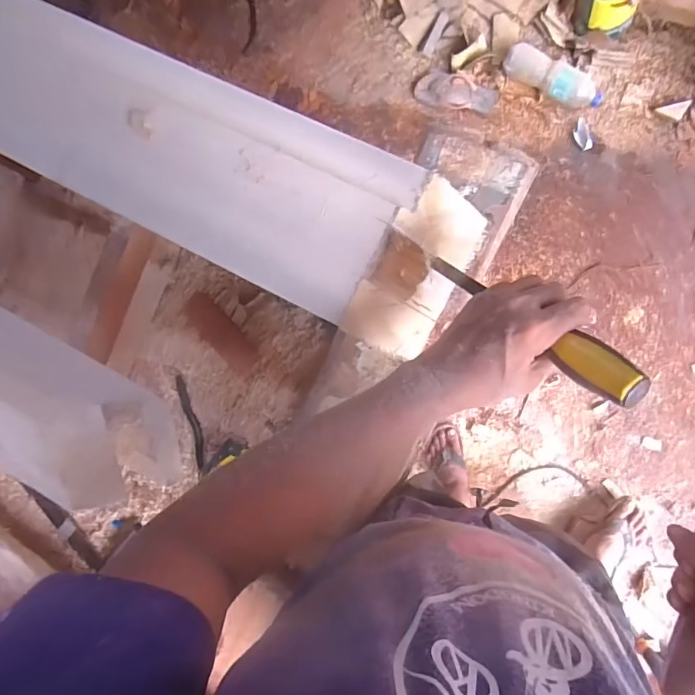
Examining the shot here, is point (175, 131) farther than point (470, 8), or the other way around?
point (470, 8)

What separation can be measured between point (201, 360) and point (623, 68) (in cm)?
142.8

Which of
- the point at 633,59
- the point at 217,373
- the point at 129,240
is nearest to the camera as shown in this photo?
the point at 217,373

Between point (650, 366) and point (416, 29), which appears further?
point (416, 29)

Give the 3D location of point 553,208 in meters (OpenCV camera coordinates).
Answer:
(0.602, -0.395, 1.277)

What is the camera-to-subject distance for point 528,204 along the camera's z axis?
1299mm

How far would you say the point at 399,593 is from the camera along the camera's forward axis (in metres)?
0.258

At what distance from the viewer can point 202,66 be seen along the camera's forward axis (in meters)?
1.693

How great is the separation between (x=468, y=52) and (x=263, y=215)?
47.32 inches

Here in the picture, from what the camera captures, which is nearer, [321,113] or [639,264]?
[639,264]

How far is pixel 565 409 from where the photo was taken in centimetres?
119.8

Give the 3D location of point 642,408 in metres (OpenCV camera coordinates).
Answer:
(0.820, 0.171, 1.134)

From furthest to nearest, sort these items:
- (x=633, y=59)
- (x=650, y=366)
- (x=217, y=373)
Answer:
(x=633, y=59) → (x=650, y=366) → (x=217, y=373)

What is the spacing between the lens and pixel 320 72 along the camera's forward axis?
153.4cm

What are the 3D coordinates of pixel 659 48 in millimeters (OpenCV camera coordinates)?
(886, -832, 1255)

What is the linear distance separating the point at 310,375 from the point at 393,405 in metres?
0.216

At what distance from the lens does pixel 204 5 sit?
169.3 centimetres

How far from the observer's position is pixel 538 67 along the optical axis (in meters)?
1.283

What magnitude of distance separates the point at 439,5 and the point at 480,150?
1.207 m

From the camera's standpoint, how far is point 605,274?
120.8 cm

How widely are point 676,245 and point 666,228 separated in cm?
5.4

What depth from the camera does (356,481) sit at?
32.3cm

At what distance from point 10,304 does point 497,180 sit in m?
1.734
